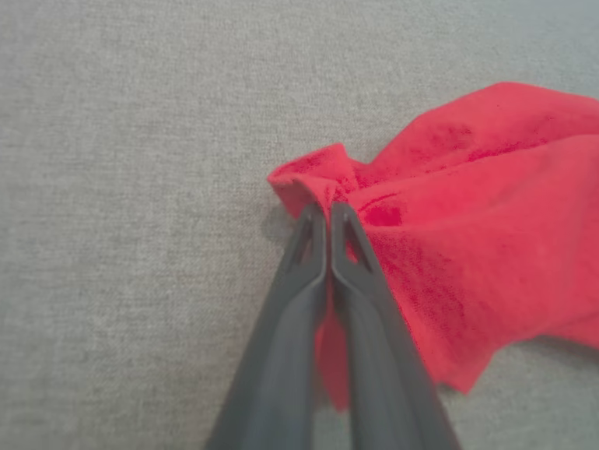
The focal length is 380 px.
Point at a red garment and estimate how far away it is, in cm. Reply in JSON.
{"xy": [551, 221], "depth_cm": 11.3}
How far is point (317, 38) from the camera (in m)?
0.198
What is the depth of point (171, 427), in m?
0.097
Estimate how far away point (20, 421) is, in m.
0.089
